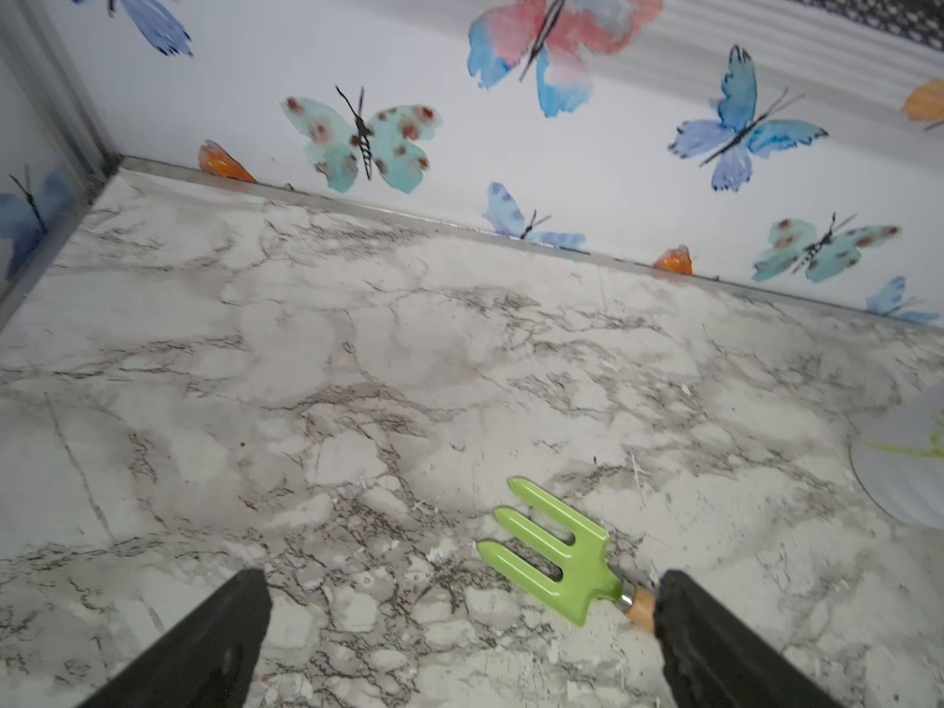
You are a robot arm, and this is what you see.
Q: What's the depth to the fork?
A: 298 millimeters
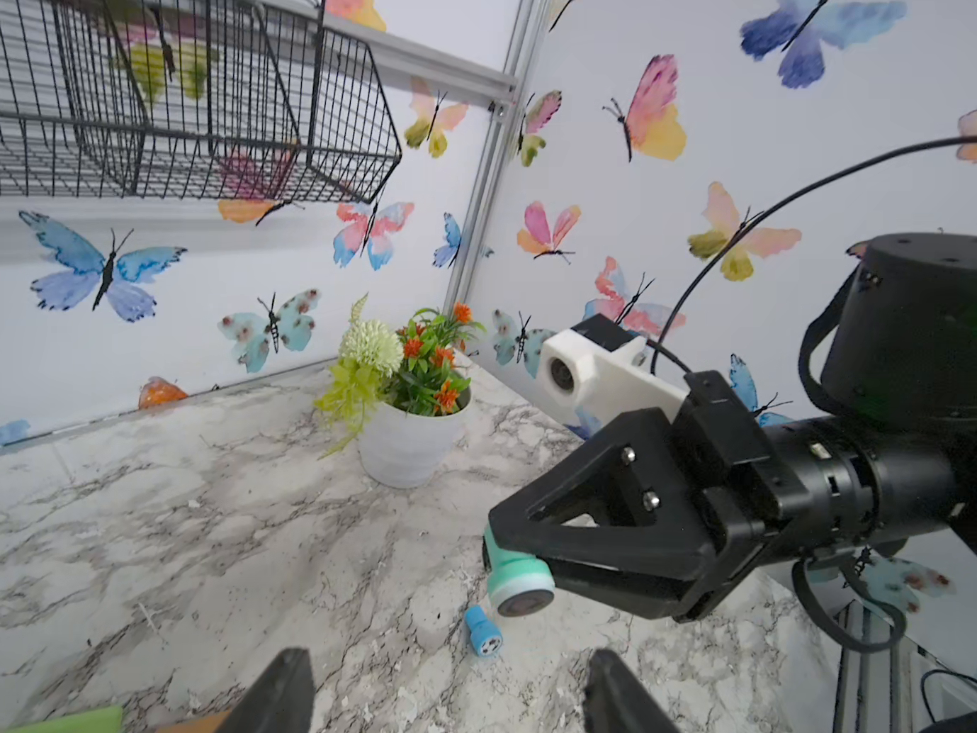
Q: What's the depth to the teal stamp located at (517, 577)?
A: 163 millimeters
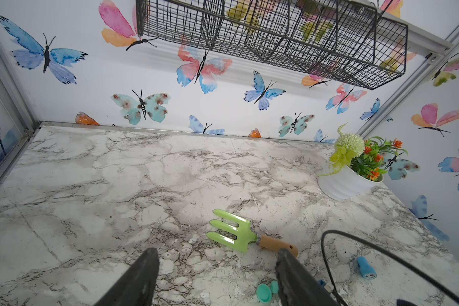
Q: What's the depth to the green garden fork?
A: 371 millimeters
